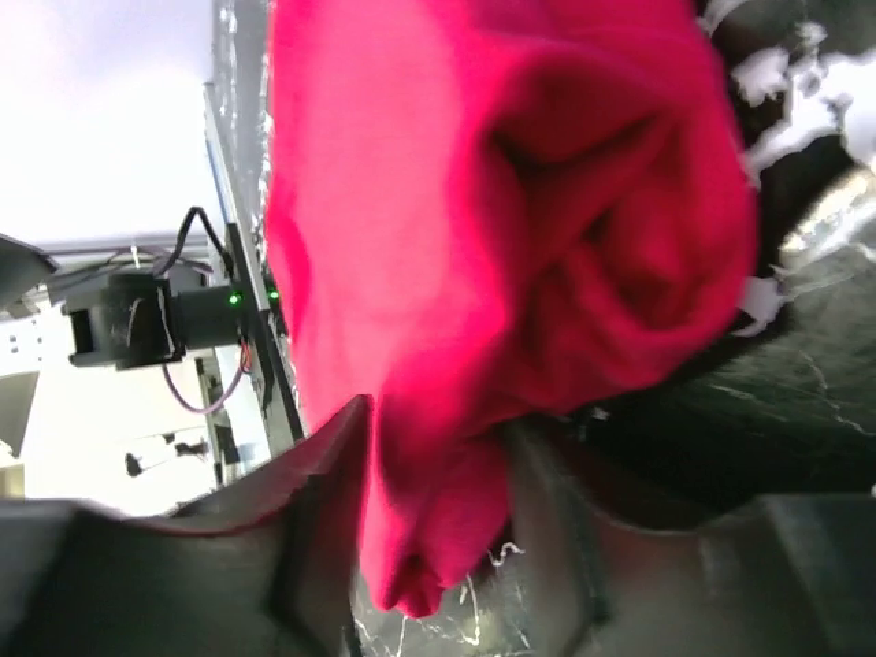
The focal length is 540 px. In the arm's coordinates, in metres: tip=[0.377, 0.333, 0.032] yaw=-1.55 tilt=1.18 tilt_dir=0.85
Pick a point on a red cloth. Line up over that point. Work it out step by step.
Red cloth: at (452, 520)
Where the gripper would land: (499, 392)
Gap right in the image ≈ 0.011 m, after correcting for the viewing angle (in raw pixels, the point is left of the landing spot)
Gap up in the image ≈ -0.029 m
Image right, in the arm's axes = (cos(yaw), sin(yaw)) = (cos(-1.55), sin(-1.55)) = (0.021, -1.000)
Image up, in the arm's axes = (-sin(yaw), cos(yaw)) = (1.000, 0.021)
Move = gap right × image right + gap up × image up = 0.011 × (0.021, -1.000) + (-0.029) × (1.000, 0.021) = (-0.029, -0.012) m
Target = tip + move = (0.377, 0.333) + (-0.029, -0.012) = (0.348, 0.321) m
Length of the move = √((-0.029)² + (-0.012)²) = 0.031 m
Lined up to begin with (within 0.02 m)? 0.031 ≥ 0.02, so no
